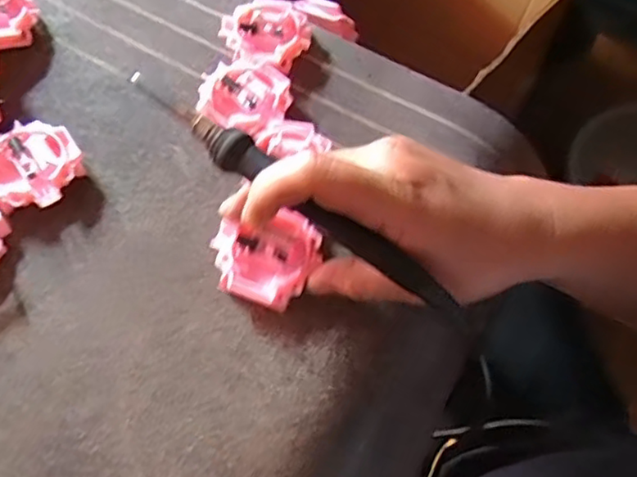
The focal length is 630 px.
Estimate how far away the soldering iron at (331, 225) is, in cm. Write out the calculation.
Edges: (140, 89), (451, 296)
True size across the line of sight ≈ 17.2 cm
Apparent size = √((451 − 140)² + (296 − 89)²) = 374 px
Distance = focal length × true size / apparent size = 630 × 17.2 / 374 = 29.0 cm
